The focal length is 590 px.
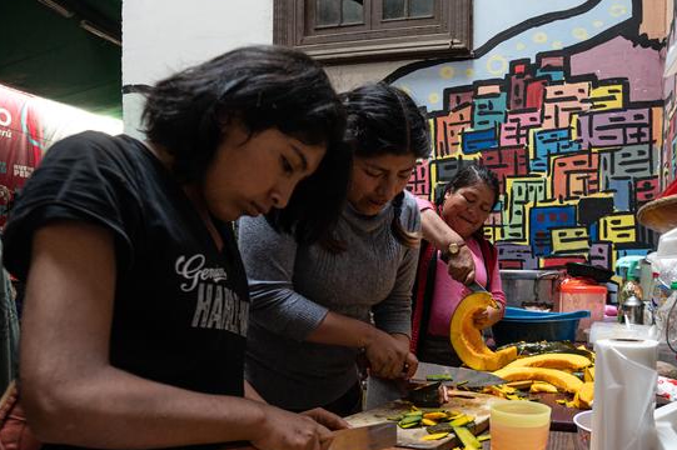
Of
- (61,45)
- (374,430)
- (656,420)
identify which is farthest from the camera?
(61,45)

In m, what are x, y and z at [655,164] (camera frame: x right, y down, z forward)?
(2.24, -0.43, 4.15)

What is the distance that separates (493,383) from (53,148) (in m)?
1.76

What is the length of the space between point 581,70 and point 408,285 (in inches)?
117

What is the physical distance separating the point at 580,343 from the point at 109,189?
2.88m

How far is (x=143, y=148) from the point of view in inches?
45.9

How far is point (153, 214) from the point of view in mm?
1060

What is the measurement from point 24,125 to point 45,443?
7.31 metres

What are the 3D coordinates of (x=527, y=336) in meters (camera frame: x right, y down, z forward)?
(0.98, 0.58, 3.05)

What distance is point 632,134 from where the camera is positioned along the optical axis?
165 inches

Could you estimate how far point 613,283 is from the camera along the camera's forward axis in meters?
4.22

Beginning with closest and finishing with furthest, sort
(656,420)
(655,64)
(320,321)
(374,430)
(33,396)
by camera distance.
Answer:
(33,396)
(656,420)
(374,430)
(320,321)
(655,64)

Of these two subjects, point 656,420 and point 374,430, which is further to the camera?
point 374,430

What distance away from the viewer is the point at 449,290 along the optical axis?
117 inches

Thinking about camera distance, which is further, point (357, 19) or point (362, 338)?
point (357, 19)

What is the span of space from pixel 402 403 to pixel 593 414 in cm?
84

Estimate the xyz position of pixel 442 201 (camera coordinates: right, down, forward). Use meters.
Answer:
(0.61, -0.14, 3.45)

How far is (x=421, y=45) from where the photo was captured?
458 centimetres

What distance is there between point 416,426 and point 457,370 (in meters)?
0.65

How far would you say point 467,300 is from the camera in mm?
2514

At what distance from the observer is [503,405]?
1227mm

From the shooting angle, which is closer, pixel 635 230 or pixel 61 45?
pixel 635 230

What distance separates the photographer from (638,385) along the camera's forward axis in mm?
1102
